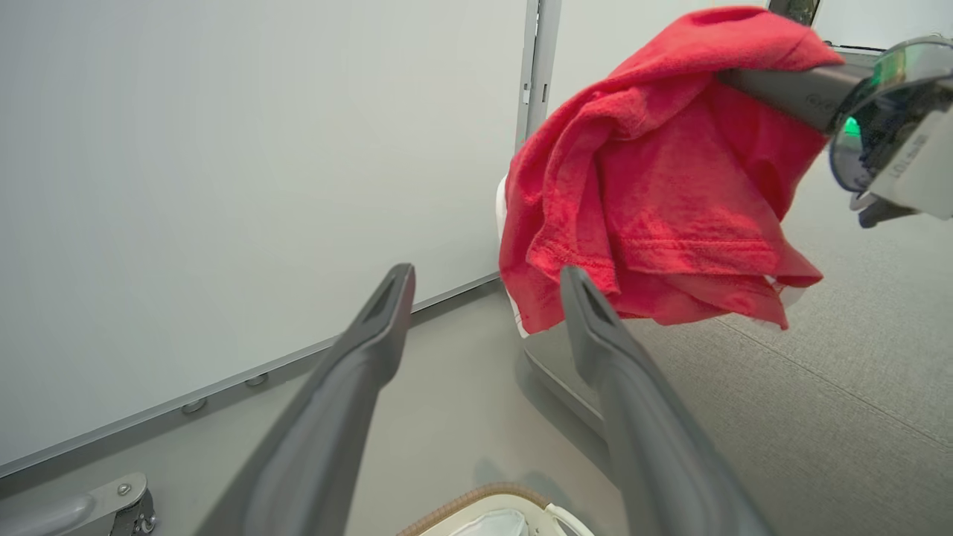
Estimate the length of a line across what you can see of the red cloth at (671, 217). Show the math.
Physical size ≈ 14.8 cm
Edges: (668, 27), (673, 323)
Apparent size = √((673 - 668)² + (323 - 27)²) = 296 px
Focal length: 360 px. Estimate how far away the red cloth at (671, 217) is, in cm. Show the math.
Depth = focal length · physical size / apparent size = 360 · 14.8 / 296 = 18.0 cm
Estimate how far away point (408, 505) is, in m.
0.506
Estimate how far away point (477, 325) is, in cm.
83.1
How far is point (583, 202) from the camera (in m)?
0.186
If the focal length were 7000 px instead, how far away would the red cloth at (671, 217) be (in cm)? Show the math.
Depth = focal length · physical size / apparent size = 7000 · 14.8 / 296 = 350.0 cm
